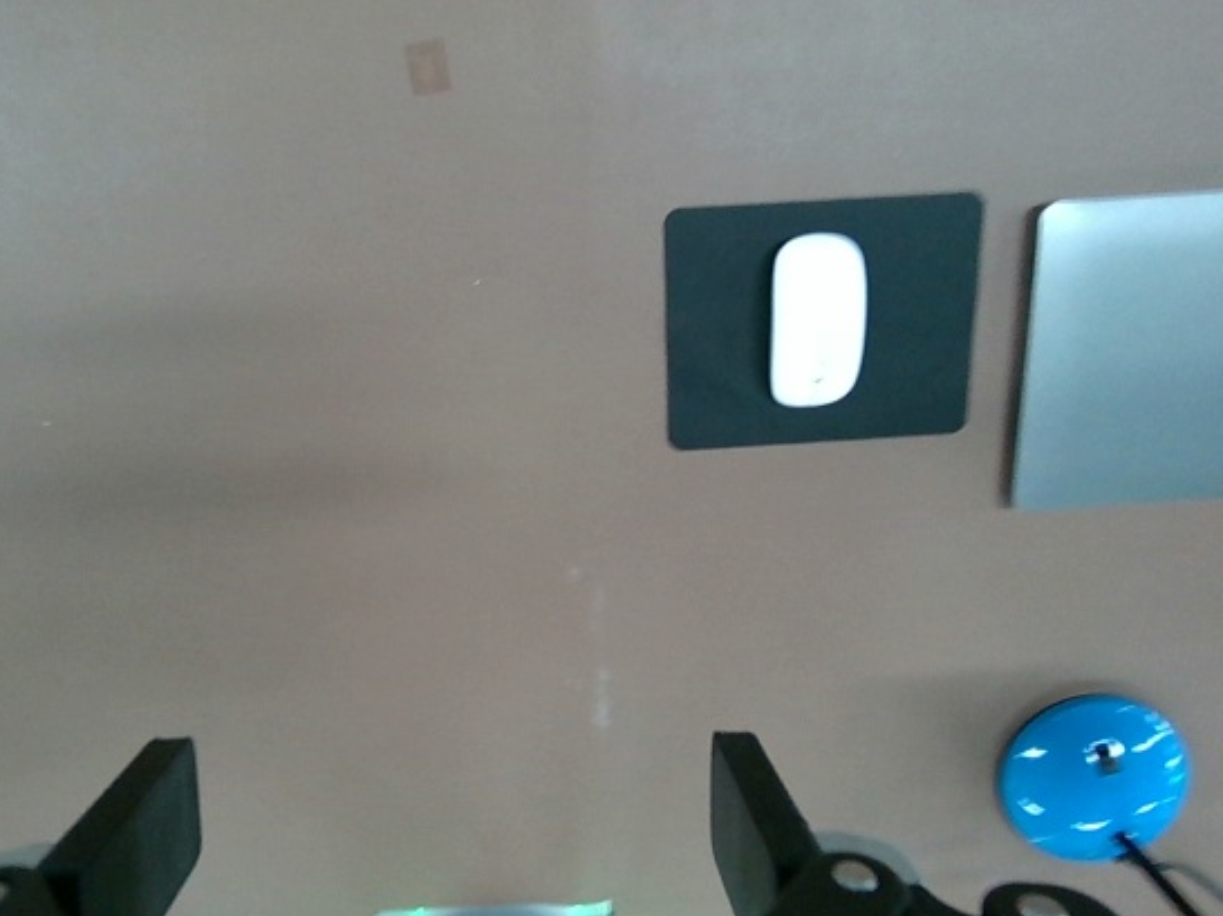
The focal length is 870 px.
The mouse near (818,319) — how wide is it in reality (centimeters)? 6.3 centimeters
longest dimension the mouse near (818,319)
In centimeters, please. 11.4 centimeters
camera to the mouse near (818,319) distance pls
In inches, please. 22.4 inches
